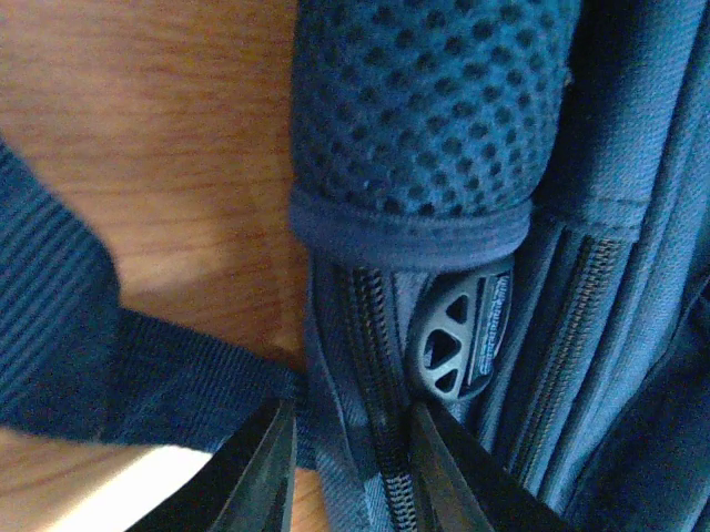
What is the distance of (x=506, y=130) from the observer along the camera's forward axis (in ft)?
0.21

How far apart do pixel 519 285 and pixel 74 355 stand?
0.275 ft

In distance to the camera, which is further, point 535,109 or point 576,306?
point 576,306

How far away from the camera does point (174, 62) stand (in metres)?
0.08

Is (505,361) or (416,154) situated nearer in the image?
(416,154)

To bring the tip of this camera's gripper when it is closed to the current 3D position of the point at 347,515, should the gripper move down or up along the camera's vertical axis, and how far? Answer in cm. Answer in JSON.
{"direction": "down", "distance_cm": 2.2}

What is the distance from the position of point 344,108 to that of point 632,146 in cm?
5.4

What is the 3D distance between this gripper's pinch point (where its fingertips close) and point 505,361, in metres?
0.04

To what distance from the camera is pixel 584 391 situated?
0.09 meters

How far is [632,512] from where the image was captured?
10.5cm

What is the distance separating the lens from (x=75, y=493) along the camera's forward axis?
8.0 cm

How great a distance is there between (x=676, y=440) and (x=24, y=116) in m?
0.14

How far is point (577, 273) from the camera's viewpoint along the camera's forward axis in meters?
0.09

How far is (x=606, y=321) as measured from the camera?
88 mm

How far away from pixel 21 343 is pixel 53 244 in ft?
0.05

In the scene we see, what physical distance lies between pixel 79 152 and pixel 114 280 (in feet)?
0.07

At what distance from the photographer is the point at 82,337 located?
0.07 metres

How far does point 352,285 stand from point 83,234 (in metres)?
0.04

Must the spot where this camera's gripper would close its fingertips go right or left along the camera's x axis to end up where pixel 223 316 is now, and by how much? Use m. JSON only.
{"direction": "left", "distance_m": 0.028}

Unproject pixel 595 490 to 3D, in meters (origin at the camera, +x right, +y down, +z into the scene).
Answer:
(0.064, 0.058, 0.111)

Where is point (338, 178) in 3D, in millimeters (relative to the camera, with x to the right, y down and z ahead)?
(-2, -14, 67)

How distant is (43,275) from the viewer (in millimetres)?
64

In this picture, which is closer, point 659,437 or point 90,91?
point 90,91

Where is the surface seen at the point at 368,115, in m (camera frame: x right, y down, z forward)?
(0.003, -0.022, 0.062)

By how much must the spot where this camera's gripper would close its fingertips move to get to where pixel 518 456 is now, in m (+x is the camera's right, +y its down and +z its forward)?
(0.040, 0.011, 0.008)
